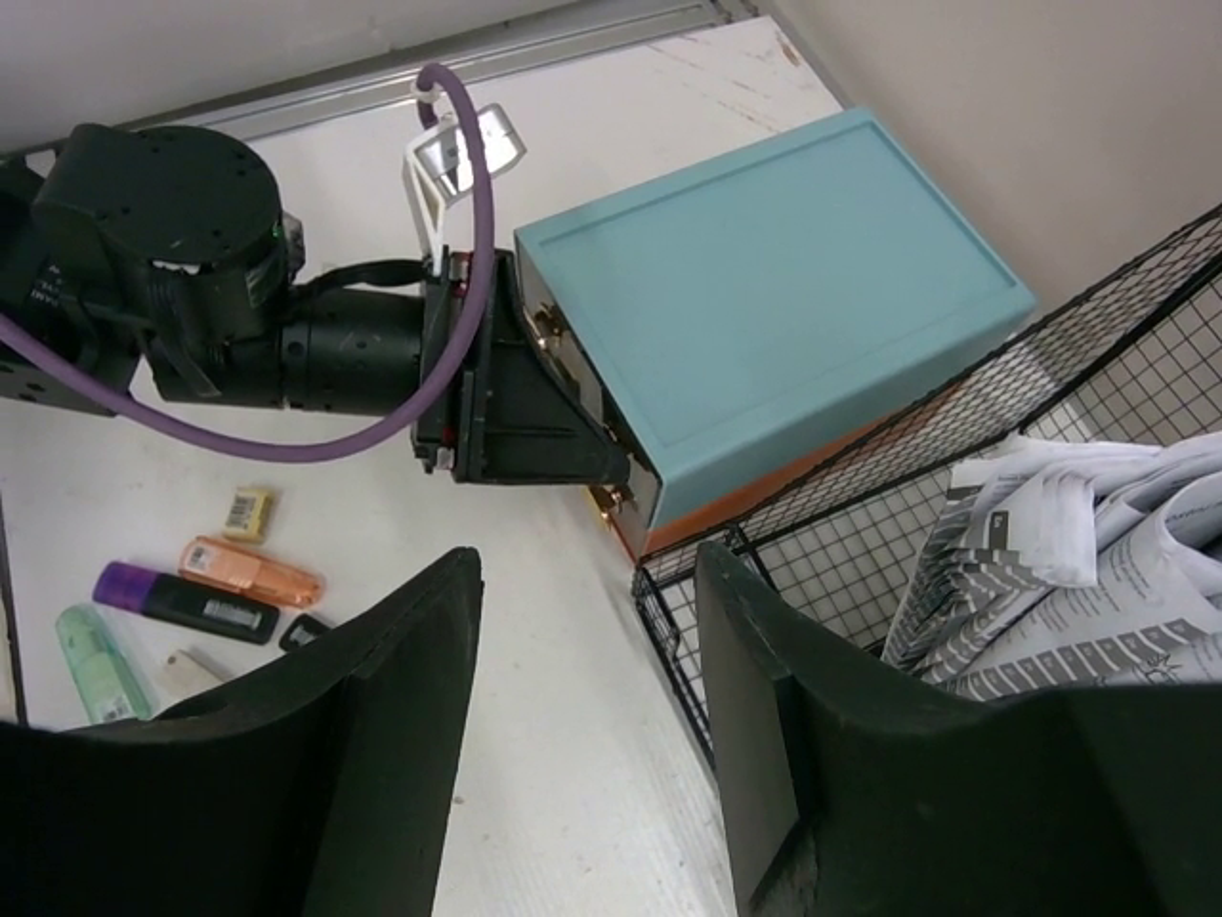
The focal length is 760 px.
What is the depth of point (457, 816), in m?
0.410
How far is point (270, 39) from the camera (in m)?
0.669
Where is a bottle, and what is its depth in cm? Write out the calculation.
Pixel: (163, 597)
Edge pixels: (98, 581), (276, 625)
Span in pixels = sqrt((276 - 98)**2 + (625 - 581)**2) = 183 px
Real span ~ 10.8 cm
Depth = focal length * real span / span in pixels = 760 * 10.8 / 183 = 44.9 cm
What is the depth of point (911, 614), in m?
0.292
